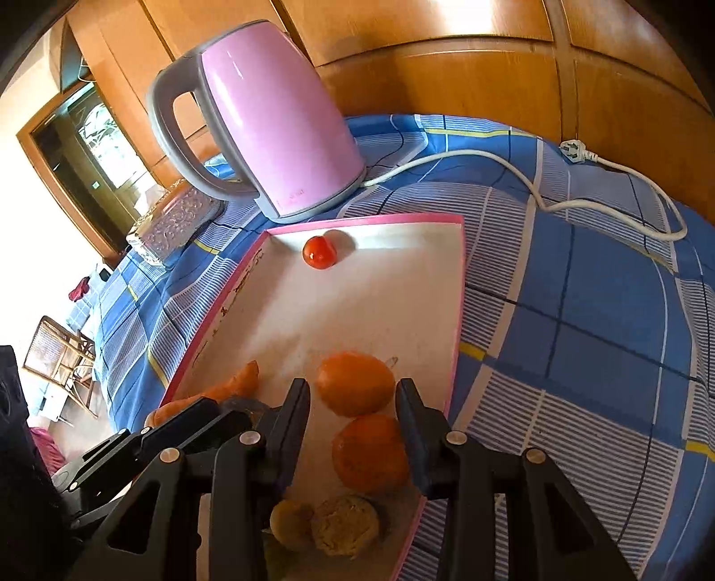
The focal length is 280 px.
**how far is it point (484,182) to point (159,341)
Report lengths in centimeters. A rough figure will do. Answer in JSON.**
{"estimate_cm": 38}

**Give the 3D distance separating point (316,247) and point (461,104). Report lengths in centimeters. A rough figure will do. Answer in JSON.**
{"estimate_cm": 30}

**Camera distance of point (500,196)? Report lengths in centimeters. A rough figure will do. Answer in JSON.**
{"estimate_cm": 19}

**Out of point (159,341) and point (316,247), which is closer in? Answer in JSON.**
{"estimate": "point (316,247)"}

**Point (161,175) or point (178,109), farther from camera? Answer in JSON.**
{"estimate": "point (161,175)"}

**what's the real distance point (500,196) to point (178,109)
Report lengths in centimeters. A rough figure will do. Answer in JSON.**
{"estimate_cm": 87}

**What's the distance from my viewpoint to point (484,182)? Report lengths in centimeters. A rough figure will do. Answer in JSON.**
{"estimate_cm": 23}

